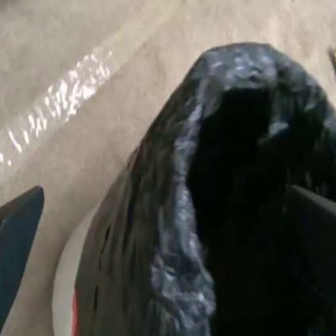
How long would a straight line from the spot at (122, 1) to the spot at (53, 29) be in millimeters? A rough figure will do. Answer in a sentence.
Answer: It's about 149 millimetres.
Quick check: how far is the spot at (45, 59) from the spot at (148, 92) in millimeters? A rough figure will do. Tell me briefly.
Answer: Just about 175 millimetres.
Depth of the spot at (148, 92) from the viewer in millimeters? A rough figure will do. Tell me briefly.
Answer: Somewhere near 533 millimetres.
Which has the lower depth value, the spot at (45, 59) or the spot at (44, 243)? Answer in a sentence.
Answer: It's the spot at (44, 243).
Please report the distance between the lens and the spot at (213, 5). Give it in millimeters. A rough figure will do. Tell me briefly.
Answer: Estimated at 711 millimetres.
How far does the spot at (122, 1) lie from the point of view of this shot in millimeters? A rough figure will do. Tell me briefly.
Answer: Somewhere near 550 millimetres.
